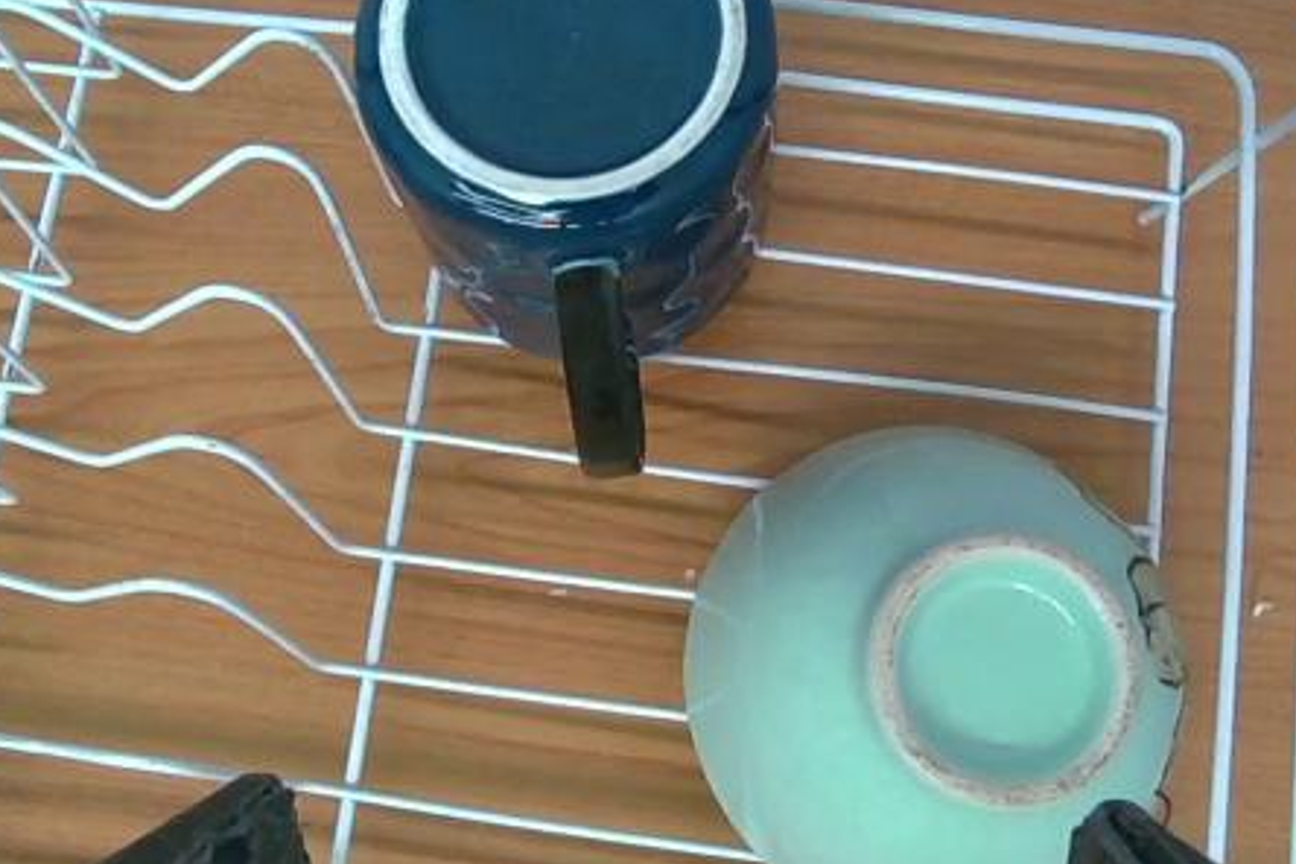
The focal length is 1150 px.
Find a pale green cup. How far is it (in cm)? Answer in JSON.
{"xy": [932, 658], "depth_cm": 22.4}
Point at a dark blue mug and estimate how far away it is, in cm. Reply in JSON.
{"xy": [570, 65], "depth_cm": 21.9}
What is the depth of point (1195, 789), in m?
0.30
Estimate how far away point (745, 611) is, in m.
0.26
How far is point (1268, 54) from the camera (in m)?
0.33
